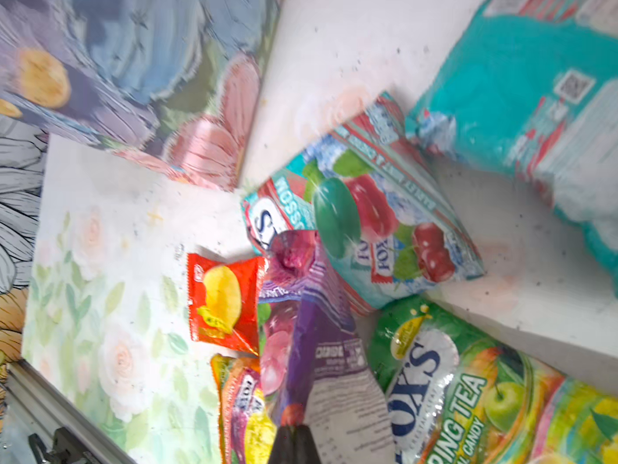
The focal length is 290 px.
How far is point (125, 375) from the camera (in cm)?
36.3
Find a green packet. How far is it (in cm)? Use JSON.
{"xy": [518, 445], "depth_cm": 14.1}
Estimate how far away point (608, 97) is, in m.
0.130
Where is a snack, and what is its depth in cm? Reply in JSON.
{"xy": [358, 189], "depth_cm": 19.1}
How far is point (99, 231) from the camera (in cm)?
40.1
